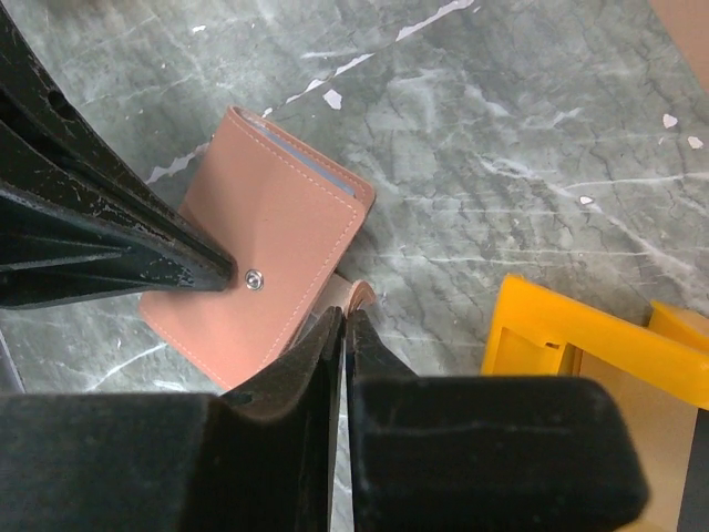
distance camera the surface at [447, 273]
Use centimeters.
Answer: 17.5
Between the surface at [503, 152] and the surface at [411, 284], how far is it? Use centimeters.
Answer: 6.2
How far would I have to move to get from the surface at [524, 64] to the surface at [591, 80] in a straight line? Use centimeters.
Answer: 2.3
